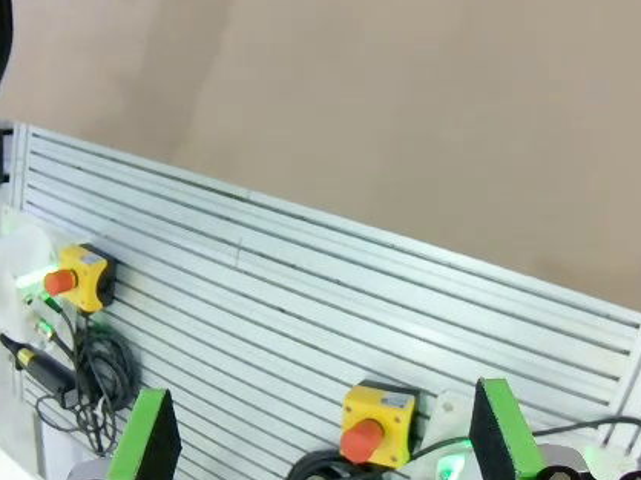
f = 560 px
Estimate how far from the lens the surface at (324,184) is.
about 18.9 inches
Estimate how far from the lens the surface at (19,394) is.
about 39.3 inches
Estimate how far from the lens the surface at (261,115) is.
about 19.5 inches
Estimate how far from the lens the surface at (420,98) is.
about 16.8 inches
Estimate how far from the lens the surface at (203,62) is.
about 20.3 inches
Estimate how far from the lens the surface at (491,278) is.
about 22.0 inches
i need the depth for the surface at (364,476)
about 25.3 inches
